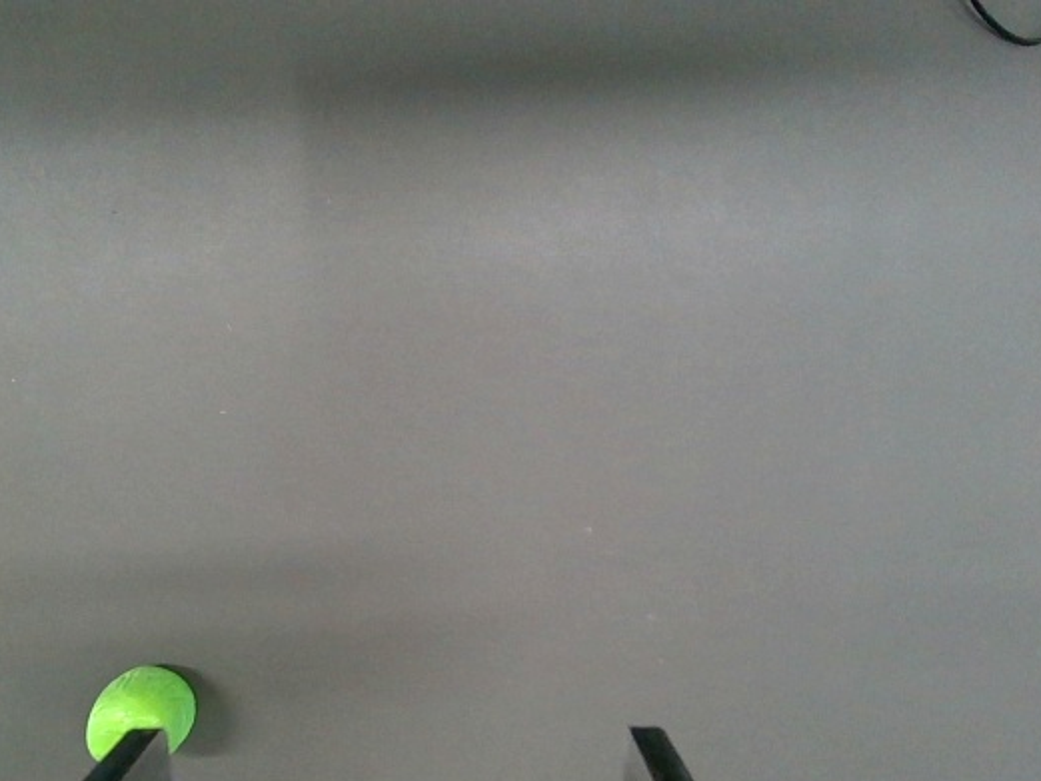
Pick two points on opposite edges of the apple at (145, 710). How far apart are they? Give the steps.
Actual size: about 8.2 cm
Endpoints: (88, 716), (197, 706)
Apparent size = sqrt((197 - 88)^2 + (716 - 706)^2) = 109 px
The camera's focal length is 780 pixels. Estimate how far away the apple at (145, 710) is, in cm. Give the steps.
Distance = focal length * actual size / apparent size = 780 * 8.2 / 109 = 58.7 cm
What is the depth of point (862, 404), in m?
0.569
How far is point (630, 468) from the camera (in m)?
0.585
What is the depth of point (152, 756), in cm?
14.2
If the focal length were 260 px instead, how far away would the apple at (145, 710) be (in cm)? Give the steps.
Distance = focal length * actual size / apparent size = 260 * 8.2 / 109 = 19.6 cm
